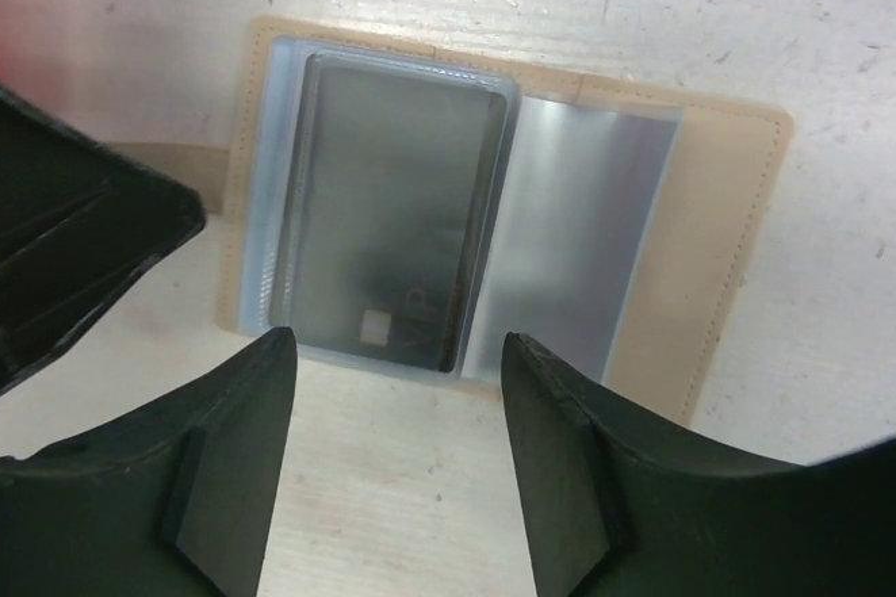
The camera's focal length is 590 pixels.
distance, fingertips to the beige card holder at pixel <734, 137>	0.113 metres
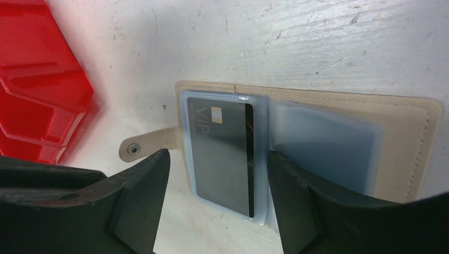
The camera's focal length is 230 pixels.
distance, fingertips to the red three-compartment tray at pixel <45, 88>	0.214 metres
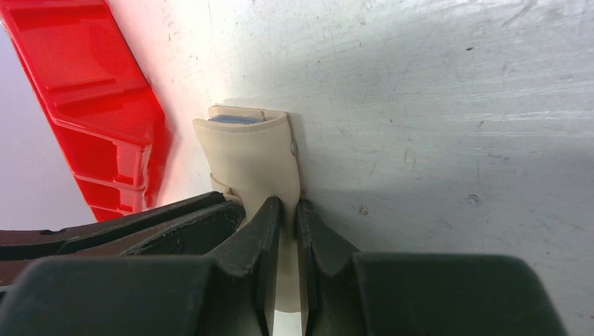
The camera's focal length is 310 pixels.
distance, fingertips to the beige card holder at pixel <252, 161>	0.027 metres
